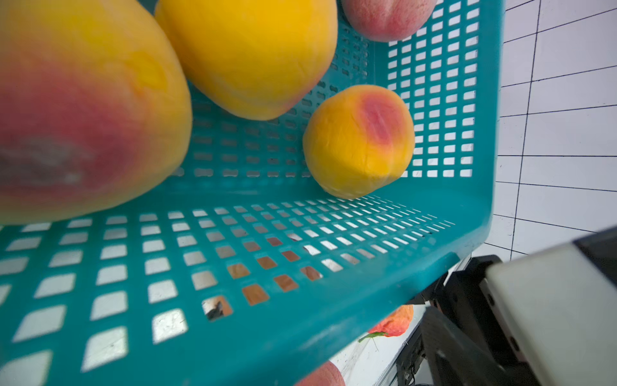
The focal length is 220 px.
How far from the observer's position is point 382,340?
33.3cm

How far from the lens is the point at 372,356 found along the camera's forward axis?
12.56 inches

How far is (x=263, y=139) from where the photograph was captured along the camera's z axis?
5.64 inches

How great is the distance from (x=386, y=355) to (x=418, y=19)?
413mm

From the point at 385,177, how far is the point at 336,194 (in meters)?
0.033

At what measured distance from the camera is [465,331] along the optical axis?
14.1 cm

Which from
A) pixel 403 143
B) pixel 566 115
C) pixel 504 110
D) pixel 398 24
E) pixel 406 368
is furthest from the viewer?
pixel 504 110

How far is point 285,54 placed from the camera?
0.082 m

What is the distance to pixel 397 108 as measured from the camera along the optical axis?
129 mm

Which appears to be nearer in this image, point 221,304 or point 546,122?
point 221,304

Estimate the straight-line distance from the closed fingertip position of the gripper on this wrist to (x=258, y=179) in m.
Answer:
0.084

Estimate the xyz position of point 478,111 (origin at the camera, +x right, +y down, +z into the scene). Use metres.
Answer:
(0.133, -0.063, 0.178)

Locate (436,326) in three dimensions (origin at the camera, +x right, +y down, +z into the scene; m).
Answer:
(0.044, 0.046, 0.080)

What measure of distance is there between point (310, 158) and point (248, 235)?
0.059 m

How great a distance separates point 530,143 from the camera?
18.11 inches

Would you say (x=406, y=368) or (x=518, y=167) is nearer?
(x=406, y=368)

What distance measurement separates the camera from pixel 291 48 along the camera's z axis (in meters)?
0.082

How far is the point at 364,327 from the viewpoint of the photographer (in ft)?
0.252

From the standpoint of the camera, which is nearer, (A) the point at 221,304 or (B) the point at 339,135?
(A) the point at 221,304

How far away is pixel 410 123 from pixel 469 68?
0.098 m

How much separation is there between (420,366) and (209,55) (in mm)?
538

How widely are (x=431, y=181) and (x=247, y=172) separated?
0.539 feet

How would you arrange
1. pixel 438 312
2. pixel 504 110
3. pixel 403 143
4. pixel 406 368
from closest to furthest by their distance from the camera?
pixel 438 312, pixel 403 143, pixel 406 368, pixel 504 110

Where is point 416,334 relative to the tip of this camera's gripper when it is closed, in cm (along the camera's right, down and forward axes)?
(18.7, 19.6, 30.7)

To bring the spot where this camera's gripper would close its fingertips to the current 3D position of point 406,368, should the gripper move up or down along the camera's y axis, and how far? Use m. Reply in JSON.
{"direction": "down", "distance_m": 0.238}

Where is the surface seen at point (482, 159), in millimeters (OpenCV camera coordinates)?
(138, -26, 180)

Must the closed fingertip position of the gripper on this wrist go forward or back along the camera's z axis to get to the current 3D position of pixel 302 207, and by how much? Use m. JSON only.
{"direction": "forward", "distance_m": 0.051}
